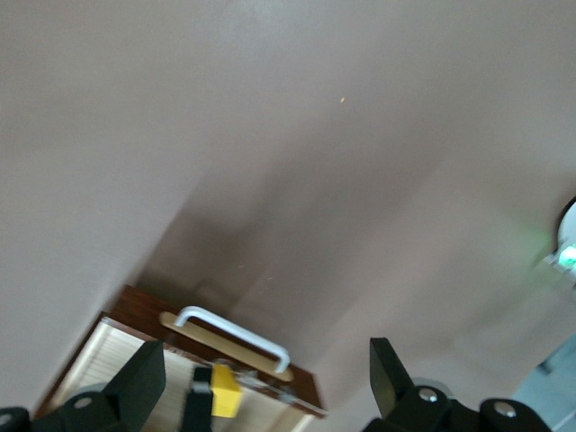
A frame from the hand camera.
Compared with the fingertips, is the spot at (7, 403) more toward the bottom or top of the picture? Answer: Bottom.
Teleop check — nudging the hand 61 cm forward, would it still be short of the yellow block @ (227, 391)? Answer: No.
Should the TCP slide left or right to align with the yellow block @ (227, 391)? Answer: Left.
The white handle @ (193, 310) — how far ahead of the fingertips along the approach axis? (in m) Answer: 0.277 m.
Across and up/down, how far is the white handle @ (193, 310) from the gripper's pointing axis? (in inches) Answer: 4.4 in left, 3.7 in down.
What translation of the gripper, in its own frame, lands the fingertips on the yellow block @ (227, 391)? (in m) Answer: 0.071 m left, 0.208 m down, 0.282 m forward.
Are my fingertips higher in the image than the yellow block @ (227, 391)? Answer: Yes.
